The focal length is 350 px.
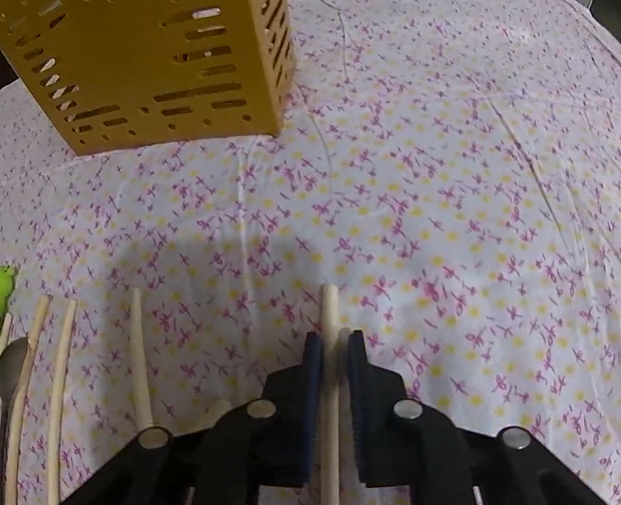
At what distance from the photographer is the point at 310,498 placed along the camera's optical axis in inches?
4.08

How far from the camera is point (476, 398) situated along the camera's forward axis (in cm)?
11.1

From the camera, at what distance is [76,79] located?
0.475ft

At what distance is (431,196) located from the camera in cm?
15.1

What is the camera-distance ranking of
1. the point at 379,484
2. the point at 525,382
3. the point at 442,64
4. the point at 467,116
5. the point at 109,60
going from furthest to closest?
the point at 442,64, the point at 467,116, the point at 109,60, the point at 525,382, the point at 379,484

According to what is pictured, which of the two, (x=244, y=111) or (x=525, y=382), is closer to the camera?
(x=525, y=382)

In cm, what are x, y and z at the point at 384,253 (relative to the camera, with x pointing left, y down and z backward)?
(-3.0, 0.0, -14.2)

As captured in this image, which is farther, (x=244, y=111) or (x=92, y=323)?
(x=244, y=111)

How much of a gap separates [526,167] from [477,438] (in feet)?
0.459

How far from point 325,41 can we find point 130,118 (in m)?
0.140

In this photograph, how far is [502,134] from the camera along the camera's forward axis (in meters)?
0.163

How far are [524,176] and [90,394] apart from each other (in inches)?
9.16

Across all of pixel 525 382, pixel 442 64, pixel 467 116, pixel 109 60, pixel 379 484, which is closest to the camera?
pixel 379 484

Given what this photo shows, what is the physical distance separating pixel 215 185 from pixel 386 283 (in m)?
0.095

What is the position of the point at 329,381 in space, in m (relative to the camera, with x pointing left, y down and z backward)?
(-0.006, 0.046, -0.121)

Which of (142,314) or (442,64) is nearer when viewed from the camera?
(142,314)

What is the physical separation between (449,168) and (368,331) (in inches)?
3.44

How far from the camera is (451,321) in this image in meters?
0.125

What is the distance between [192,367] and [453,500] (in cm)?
10.9

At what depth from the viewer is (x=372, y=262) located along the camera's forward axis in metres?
0.141

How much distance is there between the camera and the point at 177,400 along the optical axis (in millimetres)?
125

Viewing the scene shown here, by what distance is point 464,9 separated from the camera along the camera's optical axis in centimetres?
22.9

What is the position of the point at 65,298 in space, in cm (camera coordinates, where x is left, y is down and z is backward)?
(12.9, 2.4, -15.2)
